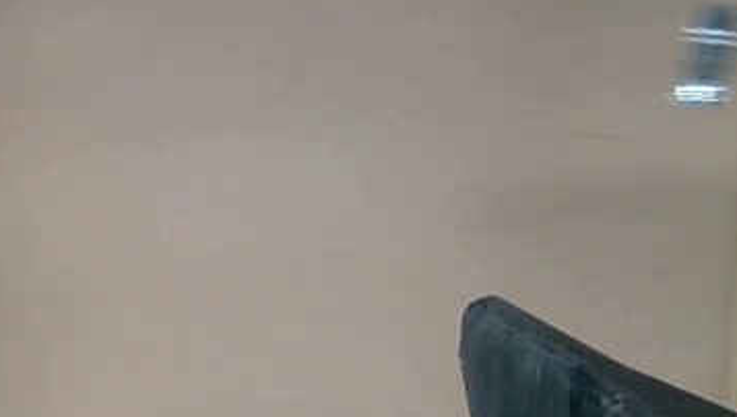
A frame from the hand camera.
Query: The surface at <364, 168> is how far from the camera? Roughly is fine.
Result: about 27 cm
Query: What's the depth to the surface at <694, 378>? Roughly is fine.
Result: about 24 cm
Query: What's the straight distance from the surface at <531, 155> over to the point @ <308, 85>? Roughly is fine.
Result: about 7 cm
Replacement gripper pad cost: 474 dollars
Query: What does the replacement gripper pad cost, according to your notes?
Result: The replacement gripper pad costs 474 dollars.
Query: Which has the lower depth value, the point @ <308, 85> or the surface at <9, 333>?
Result: the point @ <308, 85>
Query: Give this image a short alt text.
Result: A dark gripper finger over a plain beige surface, with a blurry shiny object in the corner.
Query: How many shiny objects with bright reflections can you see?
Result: Just one.
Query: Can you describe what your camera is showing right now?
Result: A plain beige surface fills most of the view, with a dark, worn-looking gripper finger at the lower right and a blurry, shiny dark object at the upper right.
